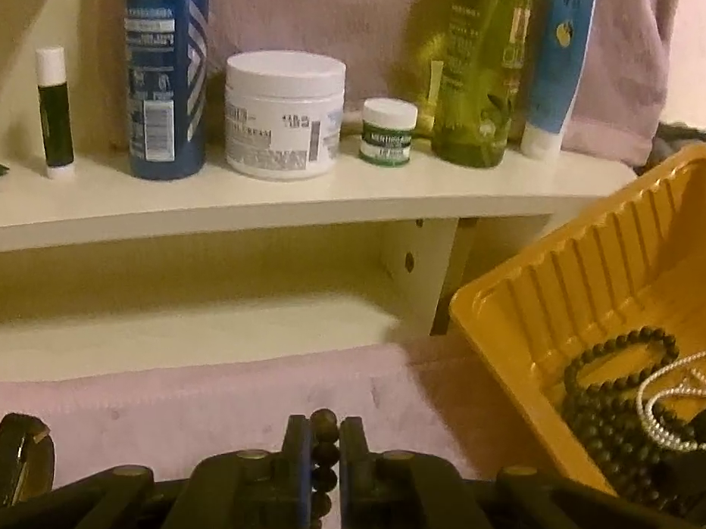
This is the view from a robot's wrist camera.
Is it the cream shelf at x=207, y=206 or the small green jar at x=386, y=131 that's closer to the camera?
The cream shelf.
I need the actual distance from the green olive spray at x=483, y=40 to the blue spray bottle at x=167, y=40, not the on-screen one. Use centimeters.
Around 17.0 centimeters, point to point.
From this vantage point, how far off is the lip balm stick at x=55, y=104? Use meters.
Close to 0.250 meters.
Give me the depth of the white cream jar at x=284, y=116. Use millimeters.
Depth: 265 millimeters.
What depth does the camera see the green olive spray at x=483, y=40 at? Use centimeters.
28.5 centimeters from the camera.
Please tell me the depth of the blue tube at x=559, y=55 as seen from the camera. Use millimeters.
323 millimeters, roughly.
